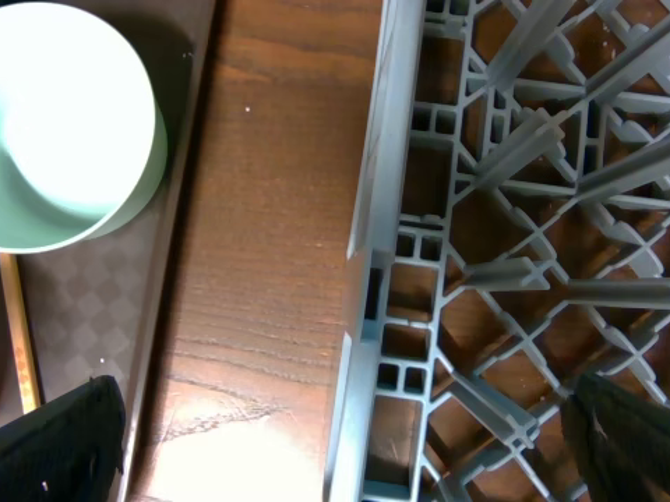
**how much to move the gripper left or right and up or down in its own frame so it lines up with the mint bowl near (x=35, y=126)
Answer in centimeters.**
left 17 cm and up 3 cm

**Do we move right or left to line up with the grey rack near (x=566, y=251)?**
right

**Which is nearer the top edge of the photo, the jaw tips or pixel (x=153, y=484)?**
the jaw tips

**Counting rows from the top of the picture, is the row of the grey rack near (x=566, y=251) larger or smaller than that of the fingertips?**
smaller

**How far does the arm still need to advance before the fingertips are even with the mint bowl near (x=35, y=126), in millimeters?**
approximately 186 mm

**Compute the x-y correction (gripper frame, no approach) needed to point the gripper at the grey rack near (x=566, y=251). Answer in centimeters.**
right 12 cm and down 3 cm

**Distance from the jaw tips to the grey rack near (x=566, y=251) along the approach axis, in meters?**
approximately 0.15 m

